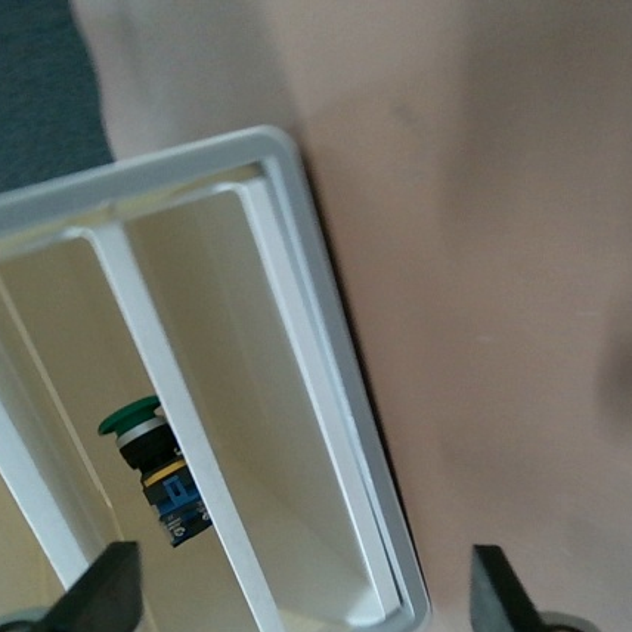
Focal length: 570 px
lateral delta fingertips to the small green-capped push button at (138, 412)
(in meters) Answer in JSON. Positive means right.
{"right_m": -0.098}
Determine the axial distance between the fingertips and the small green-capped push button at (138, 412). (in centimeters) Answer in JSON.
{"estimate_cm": 14.2}
